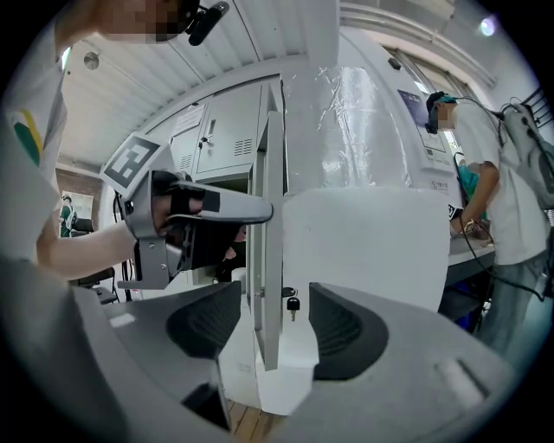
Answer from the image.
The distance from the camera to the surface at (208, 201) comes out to 107 millimeters.
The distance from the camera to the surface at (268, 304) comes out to 133 millimeters.
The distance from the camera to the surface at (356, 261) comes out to 272 millimeters.
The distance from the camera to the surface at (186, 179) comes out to 144 millimeters.
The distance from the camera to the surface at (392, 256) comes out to 250 millimeters.
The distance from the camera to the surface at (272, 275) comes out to 139 millimeters.
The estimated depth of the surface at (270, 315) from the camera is 132 millimeters.
